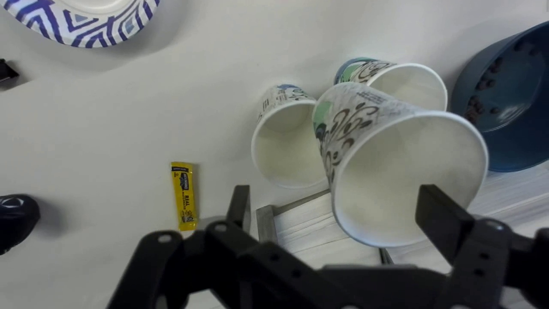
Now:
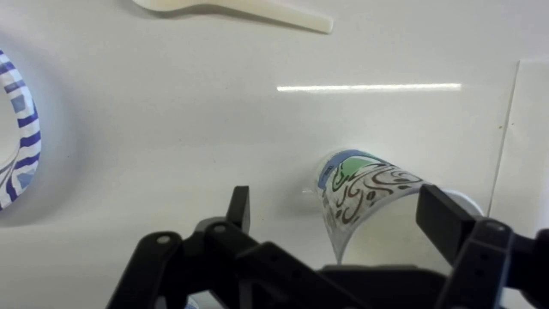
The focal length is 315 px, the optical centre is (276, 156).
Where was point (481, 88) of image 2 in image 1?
out of view
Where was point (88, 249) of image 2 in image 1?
[214, 60]
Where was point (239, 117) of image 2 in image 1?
out of view
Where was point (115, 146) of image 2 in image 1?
out of view
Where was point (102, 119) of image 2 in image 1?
out of view
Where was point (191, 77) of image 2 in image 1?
out of view
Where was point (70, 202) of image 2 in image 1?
[191, 19]
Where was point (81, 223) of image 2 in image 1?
[203, 36]
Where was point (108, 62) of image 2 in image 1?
out of view
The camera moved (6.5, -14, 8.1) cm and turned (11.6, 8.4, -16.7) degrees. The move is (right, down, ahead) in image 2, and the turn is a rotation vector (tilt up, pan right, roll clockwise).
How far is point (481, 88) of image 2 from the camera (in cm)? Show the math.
Match in image 1: out of view, so can't triangulate
Depth by eye ≈ 26.9 cm
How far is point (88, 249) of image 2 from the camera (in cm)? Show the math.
Match in image 1: (214, 60)
Lens distortion: small
With the camera's turn undone = (214, 60) rotated by (-11.6, -8.4, 16.7) degrees = (190, 104)
Disparity in y = 104 − 249 = -145 px
Pixels from centre = 104 − 156 = -52 px
Depth = (focal length × move down − pixels from centre × move ahead) / disparity = (315 × (-14) − (-52) × 8.1) / (-145) = (-4410 − (-421.2)) / (-145) = -3988.8 / (-145) = 27.5 cm
